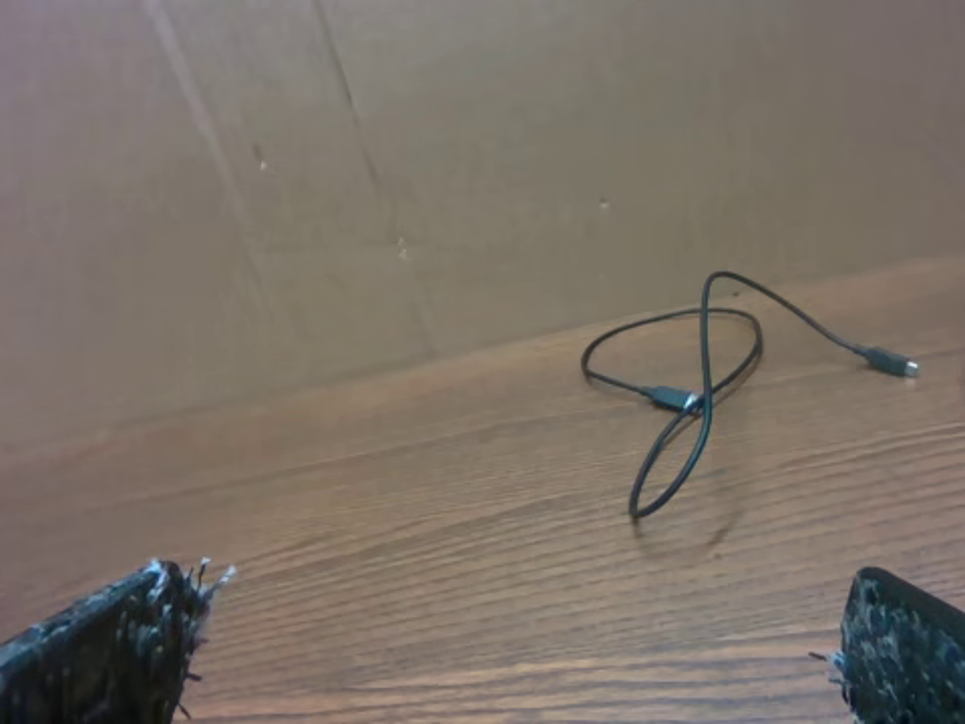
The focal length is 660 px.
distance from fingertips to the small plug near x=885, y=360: 419mm.
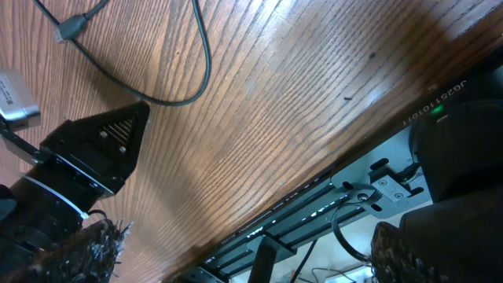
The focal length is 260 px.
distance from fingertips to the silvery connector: 215mm.
